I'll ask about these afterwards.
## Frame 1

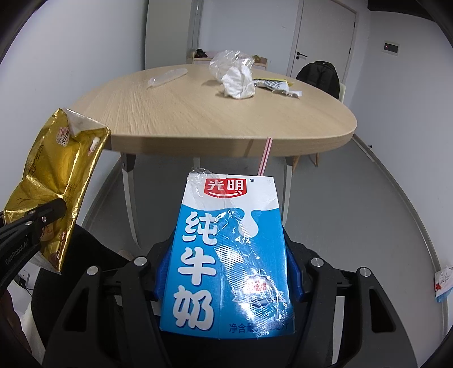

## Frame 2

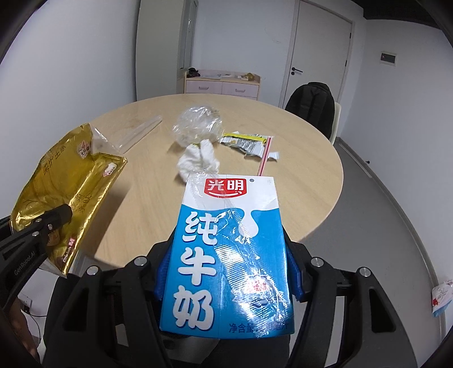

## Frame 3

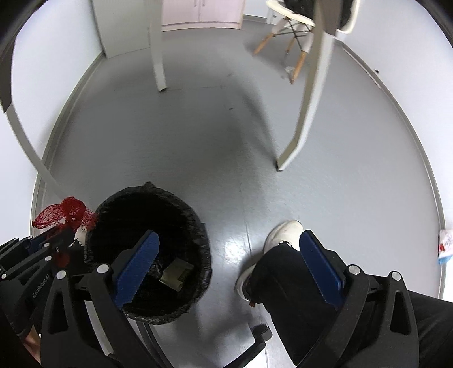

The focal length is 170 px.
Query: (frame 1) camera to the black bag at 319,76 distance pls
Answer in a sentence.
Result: The camera is 85.7 cm from the black bag at 319,76.
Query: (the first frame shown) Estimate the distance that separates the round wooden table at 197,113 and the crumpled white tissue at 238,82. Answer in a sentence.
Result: It comes to 10.6 cm.
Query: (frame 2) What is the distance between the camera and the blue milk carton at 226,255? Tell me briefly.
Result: 8.1 cm.
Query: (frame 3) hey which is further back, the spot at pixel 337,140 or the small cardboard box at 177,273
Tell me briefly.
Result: the spot at pixel 337,140
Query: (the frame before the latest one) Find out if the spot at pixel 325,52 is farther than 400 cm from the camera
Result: No.
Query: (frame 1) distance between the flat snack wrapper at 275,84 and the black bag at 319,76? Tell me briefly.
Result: Best guess: 86.3 cm.
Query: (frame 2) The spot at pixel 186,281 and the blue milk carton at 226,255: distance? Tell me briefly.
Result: About 2.4 cm, straight-line.
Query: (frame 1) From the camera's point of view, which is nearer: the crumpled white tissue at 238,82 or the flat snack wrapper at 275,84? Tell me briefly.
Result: Looks like the crumpled white tissue.
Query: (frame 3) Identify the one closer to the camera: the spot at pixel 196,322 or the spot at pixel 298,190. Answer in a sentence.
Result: It's the spot at pixel 196,322.
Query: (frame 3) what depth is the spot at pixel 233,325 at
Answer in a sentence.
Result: Its depth is about 41.8 cm.
